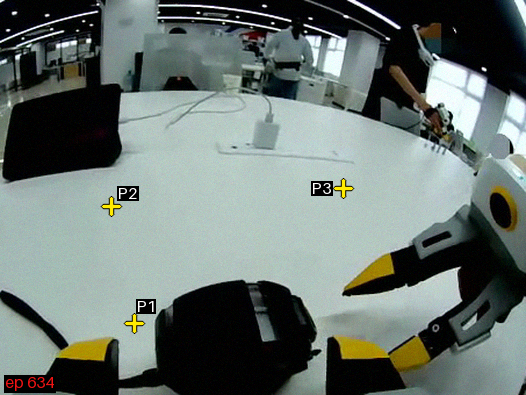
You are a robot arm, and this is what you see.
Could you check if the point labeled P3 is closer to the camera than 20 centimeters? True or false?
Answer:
false
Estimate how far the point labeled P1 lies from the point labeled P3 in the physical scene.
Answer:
36.3 centimeters
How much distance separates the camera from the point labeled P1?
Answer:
15.2 centimeters
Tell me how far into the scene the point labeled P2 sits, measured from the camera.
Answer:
25.7 centimeters
